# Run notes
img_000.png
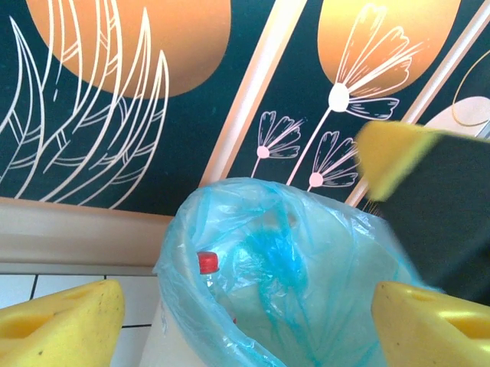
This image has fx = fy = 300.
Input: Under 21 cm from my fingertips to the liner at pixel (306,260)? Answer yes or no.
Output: no
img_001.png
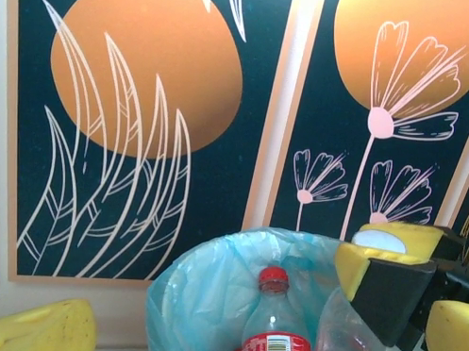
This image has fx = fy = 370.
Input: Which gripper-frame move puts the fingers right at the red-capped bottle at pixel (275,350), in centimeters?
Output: right: 1.4 cm / down: 19.0 cm / forward: 14.5 cm
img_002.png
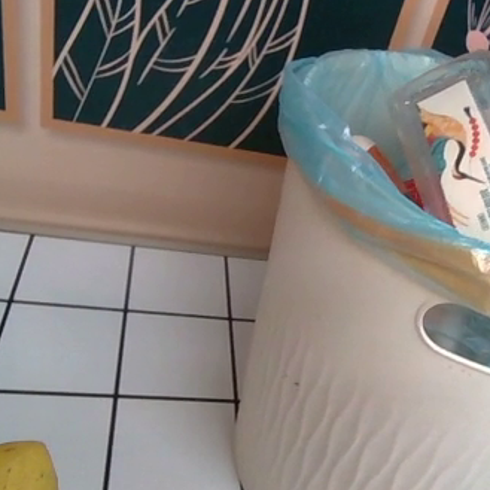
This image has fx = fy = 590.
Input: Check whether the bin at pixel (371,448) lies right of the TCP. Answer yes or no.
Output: yes
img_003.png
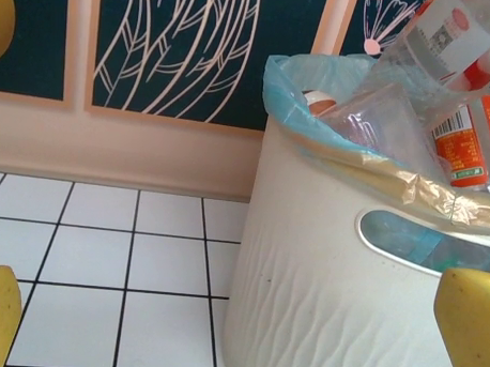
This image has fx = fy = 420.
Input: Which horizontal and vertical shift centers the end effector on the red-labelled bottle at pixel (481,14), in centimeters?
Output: right: 14.1 cm / up: 2.9 cm
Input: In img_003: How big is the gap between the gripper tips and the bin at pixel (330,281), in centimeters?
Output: 21.2 cm
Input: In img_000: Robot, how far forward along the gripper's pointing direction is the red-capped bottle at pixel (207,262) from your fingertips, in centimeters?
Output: 20.2 cm
